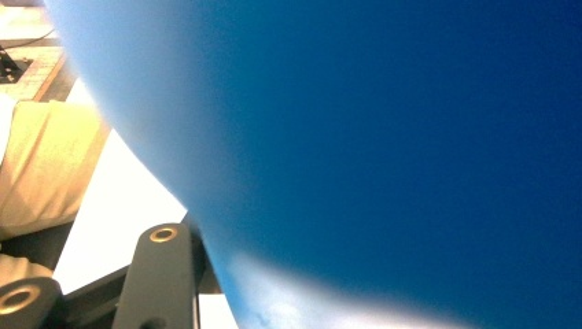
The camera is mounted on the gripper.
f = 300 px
> Which sits further from the lens, the point at (45,145) or the point at (51,87)? Answer in a sentence.
My answer is the point at (51,87).
> Which sits further from the lens, the point at (132,165) or the point at (81,118)? Answer in a sentence.
My answer is the point at (81,118).
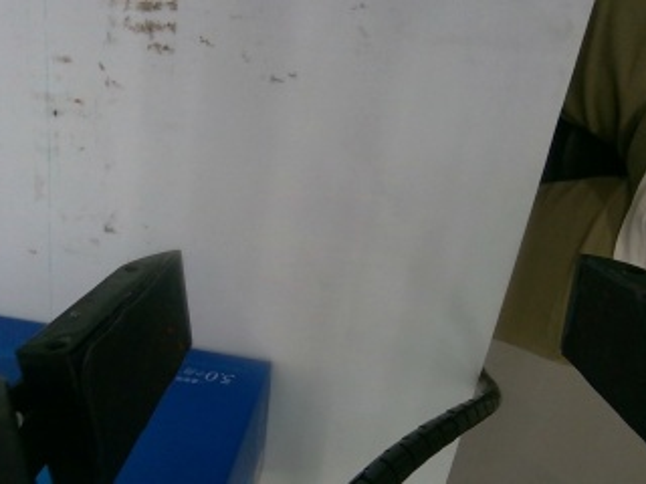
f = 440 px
> Which sits further from the lens, the point at (45,295) or the point at (321,156)? Answer in a sentence.
My answer is the point at (45,295).
